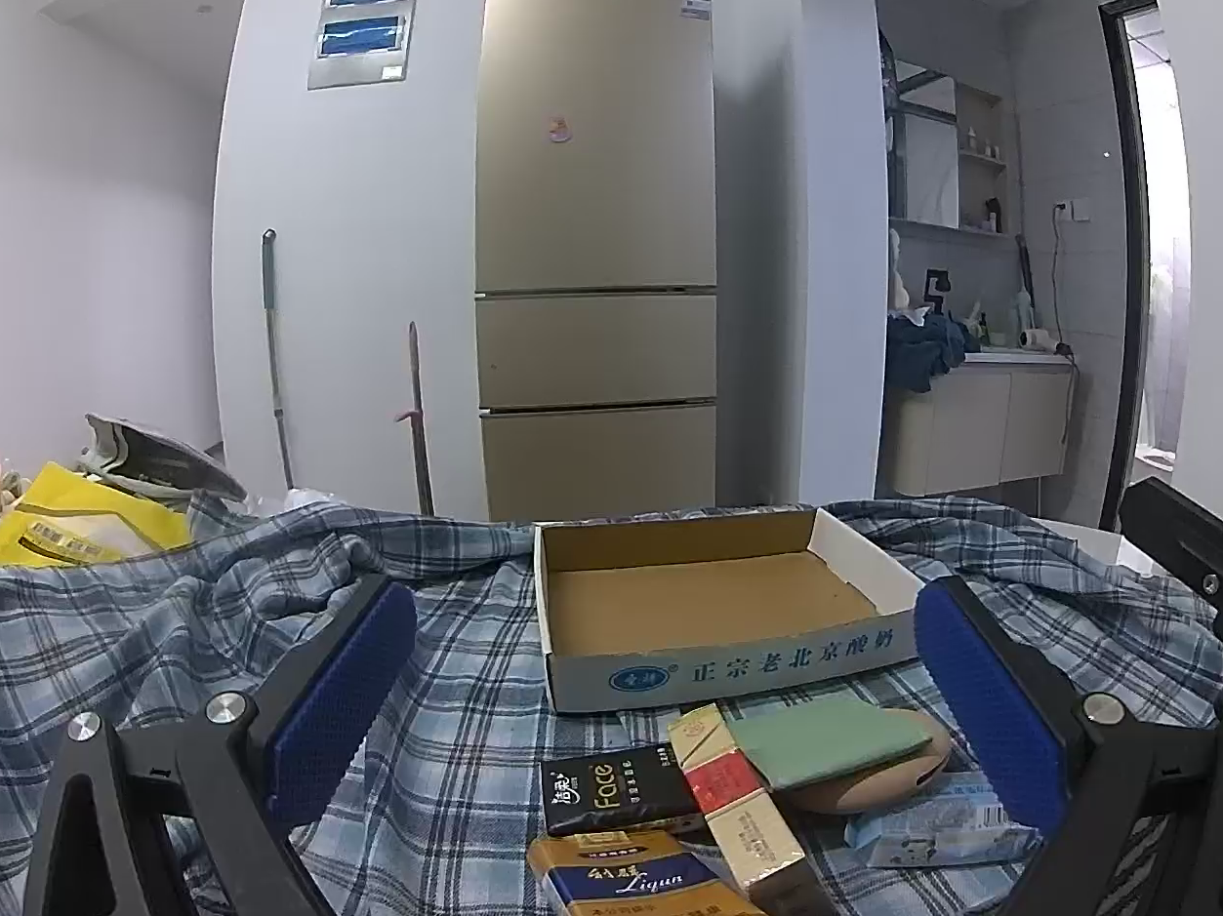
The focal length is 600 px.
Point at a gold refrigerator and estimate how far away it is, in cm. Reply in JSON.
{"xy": [593, 88], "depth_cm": 116.8}
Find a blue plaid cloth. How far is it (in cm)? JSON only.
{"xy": [414, 855], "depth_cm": 18.0}
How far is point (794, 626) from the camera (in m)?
0.381
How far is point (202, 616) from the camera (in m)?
0.299
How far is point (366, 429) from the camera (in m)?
1.644
